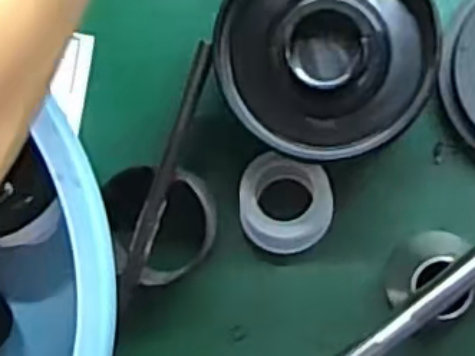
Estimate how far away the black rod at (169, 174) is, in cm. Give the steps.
Opposite edges: (208, 41), (119, 312)
Real size: about 17.1 cm
Size in pixels = sqrt((208 - 119)^2 + (312 - 41)^2) = 285 px
Focal length: about 830 px
Depth = focal length * real size / size in pixels = 830 * 17.1 / 285 = 49.8 cm
